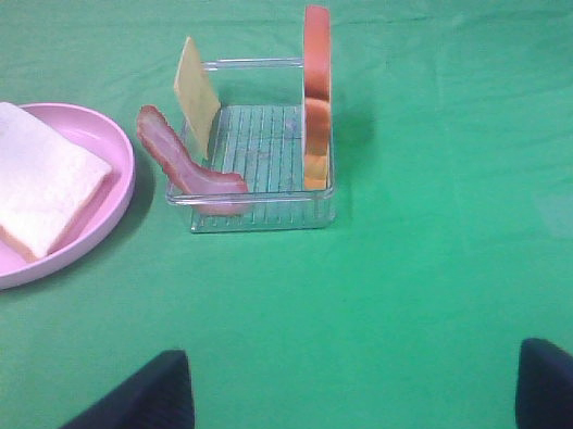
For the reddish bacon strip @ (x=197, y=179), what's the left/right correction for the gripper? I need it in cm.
Around 11.7 cm left.

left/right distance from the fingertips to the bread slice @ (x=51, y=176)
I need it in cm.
Approximately 24.3 cm left.

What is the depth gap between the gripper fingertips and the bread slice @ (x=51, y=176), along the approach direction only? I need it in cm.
Around 35.7 cm forward.

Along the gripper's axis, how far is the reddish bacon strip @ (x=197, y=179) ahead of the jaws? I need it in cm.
33.7 cm.

